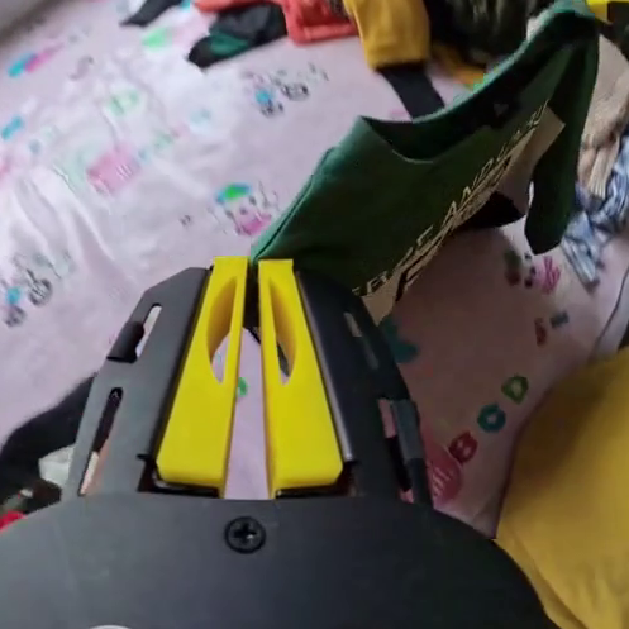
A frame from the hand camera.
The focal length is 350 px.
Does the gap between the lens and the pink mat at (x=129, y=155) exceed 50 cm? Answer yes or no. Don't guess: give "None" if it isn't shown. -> yes
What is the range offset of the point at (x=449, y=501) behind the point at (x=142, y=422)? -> 46.5 cm behind.
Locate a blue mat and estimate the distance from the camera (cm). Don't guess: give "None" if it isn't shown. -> None
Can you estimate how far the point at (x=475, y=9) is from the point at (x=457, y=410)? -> My estimate is 89.3 cm.
